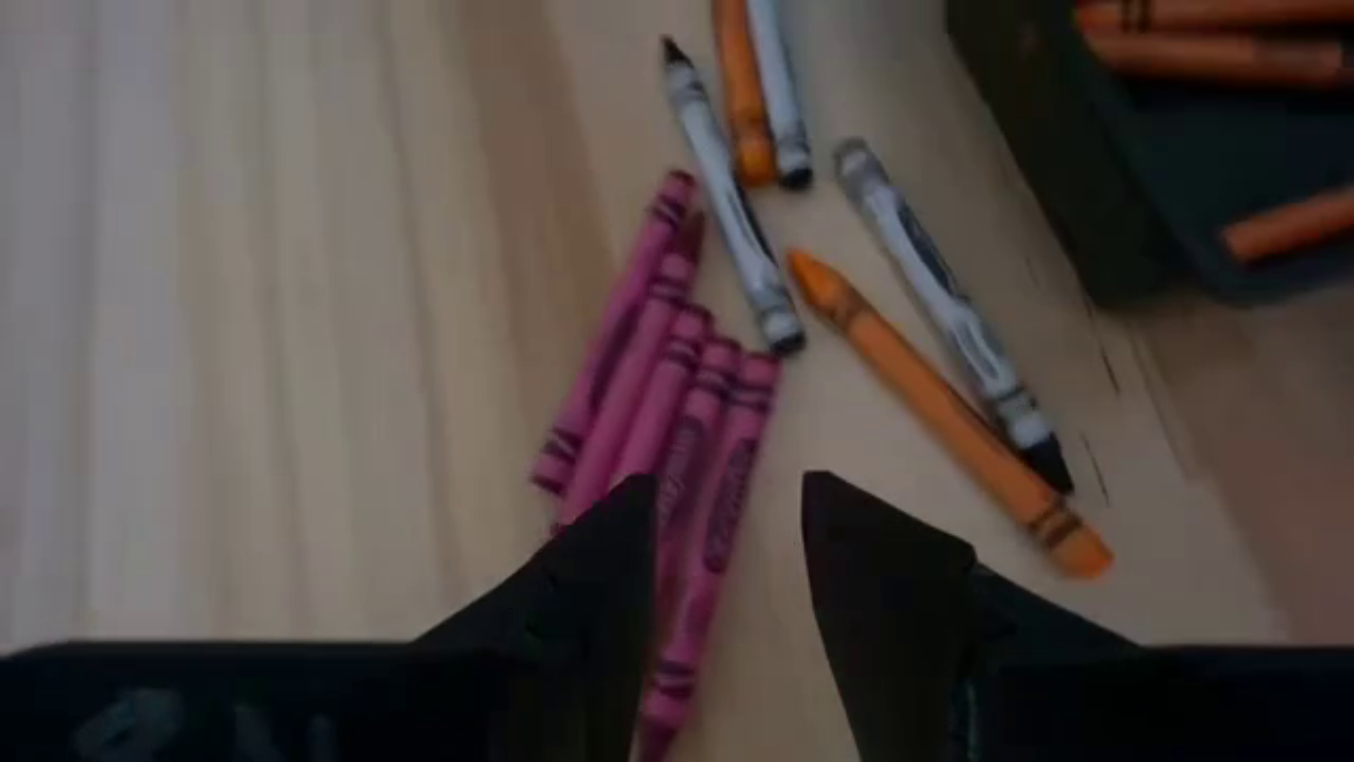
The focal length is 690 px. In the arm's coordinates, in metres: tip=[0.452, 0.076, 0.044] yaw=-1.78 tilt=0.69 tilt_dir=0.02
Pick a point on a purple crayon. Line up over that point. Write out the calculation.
Purple crayon: pixel (669, 286)
Where the gripper would land: (764, 535)
Gap right in the picture ≈ -0.020 m
Gap up in the picture ≈ 0.056 m
Picture right, in the arm's axes = (cos(yaw), sin(yaw)) = (cos(-1.78), sin(-1.78)) = (-0.208, -0.978)
Picture up, in the arm's axes = (-sin(yaw), cos(yaw)) = (0.978, -0.208)
Move = gap right * picture right + gap up * picture up = -0.020 * (-0.208, -0.978) + 0.056 * (0.978, -0.208) = (0.059, 0.008) m
Goal = tip + move = (0.452, 0.076) + (0.059, 0.008) = (0.511, 0.084) m
Distance to move = sqrt(0.059^2 + 0.008^2) = 0.060 m
Already lined up (within 0.02 m)? 0.060 >= 0.02, so no
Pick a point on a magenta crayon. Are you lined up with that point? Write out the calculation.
Magenta crayon: pixel (553, 473)
Where the gripper would land: (764, 535)
Gap right in the picture ≈ -0.046 m
Gap up in the picture ≈ 0.013 m
Picture right, in the arm's axes = (cos(yaw), sin(yaw)) = (cos(-1.78), sin(-1.78)) = (-0.208, -0.978)
Picture up, in the arm's axes = (-sin(yaw), cos(yaw)) = (0.978, -0.208)
Move = gap right * picture right + gap up * picture up = -0.046 * (-0.208, -0.978) + 0.013 * (0.978, -0.208) = (0.022, 0.042) m
Goal = tip + move = (0.452, 0.076) + (0.022, 0.042) = (0.474, 0.118) m
Distance to move = sqrt(0.022^2 + 0.042^2) = 0.047 m
Lined up (within 0.02 m)? 0.047 >= 0.02, so no
